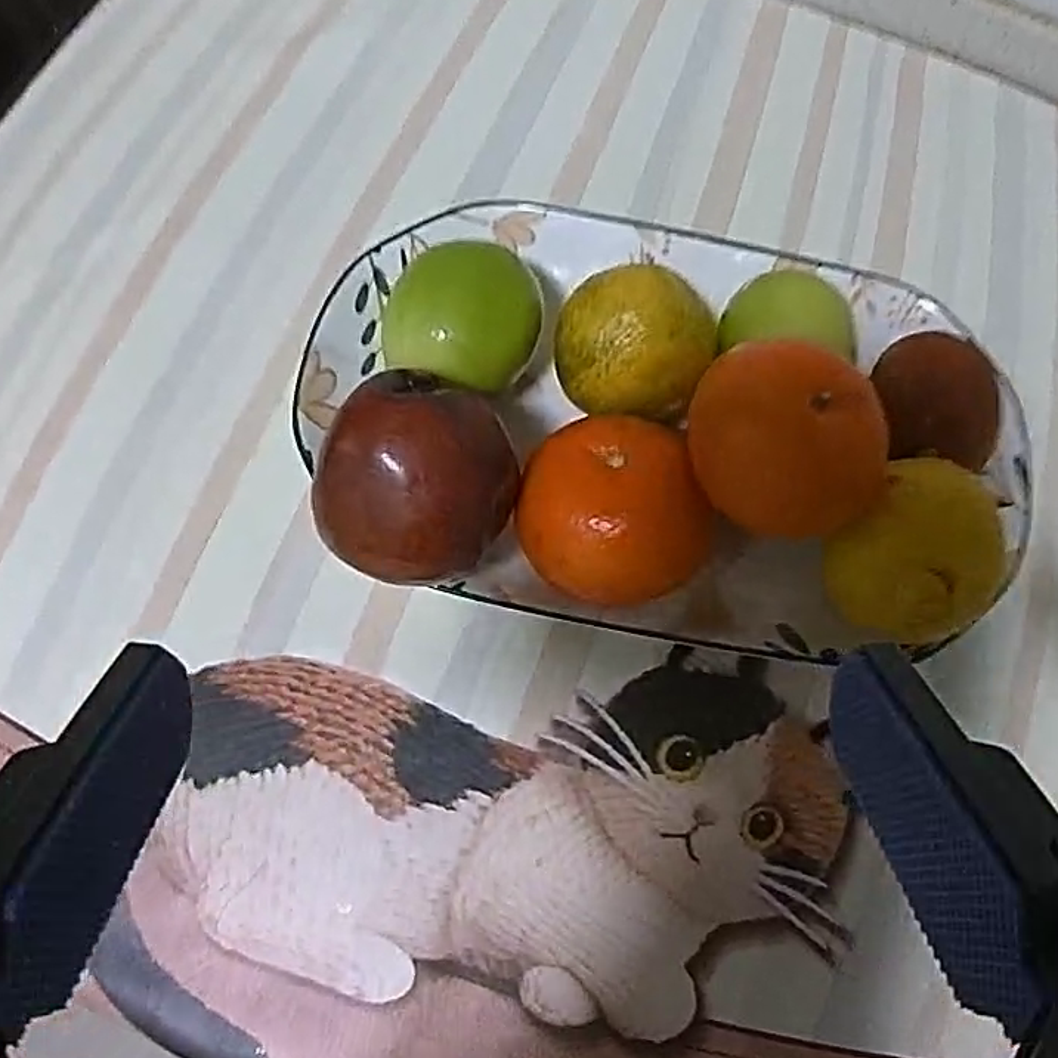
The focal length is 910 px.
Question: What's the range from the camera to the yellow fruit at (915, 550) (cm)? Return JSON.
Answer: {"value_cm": 25.3}

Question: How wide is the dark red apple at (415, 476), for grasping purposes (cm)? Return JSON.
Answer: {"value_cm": 5.9}

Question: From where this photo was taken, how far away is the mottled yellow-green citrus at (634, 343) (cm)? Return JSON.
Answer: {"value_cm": 29.5}

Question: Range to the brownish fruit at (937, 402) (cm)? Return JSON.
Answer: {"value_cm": 28.7}

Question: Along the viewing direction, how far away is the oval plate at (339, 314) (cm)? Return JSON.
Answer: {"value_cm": 33.8}

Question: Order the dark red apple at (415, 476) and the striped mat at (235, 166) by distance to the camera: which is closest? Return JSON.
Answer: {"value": "dark red apple"}

